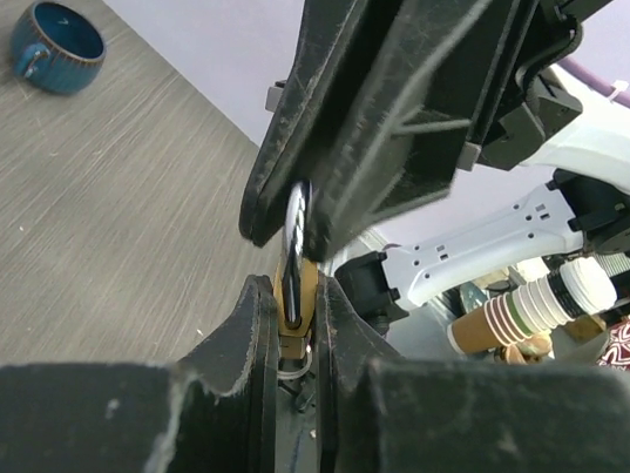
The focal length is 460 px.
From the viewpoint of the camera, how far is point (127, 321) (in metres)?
0.428

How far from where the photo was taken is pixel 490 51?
0.445ft

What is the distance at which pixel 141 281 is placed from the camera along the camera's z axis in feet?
1.510

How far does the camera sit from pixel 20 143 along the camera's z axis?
43.2cm

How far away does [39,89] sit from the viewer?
47.8cm

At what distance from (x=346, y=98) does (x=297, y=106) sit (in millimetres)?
15

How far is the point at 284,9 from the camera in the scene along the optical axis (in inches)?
25.30

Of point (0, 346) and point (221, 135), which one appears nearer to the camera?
point (0, 346)

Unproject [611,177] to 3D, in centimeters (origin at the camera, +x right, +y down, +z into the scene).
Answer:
(24.2, -4.8, 37.5)

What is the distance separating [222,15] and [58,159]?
1.114 feet

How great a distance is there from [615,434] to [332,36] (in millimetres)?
106

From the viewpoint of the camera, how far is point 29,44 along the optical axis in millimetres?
436

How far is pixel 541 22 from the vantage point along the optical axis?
0.667 ft

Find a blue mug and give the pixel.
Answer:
(60, 46)

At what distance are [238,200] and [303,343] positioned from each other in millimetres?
530

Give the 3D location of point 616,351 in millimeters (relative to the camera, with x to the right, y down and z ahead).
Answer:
(1402, 535, 2158)

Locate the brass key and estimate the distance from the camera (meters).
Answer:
[295,297], 0.122 meters

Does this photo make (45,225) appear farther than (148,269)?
No

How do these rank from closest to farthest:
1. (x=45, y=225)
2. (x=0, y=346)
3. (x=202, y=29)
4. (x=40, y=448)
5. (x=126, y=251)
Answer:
(x=40, y=448) → (x=0, y=346) → (x=45, y=225) → (x=126, y=251) → (x=202, y=29)
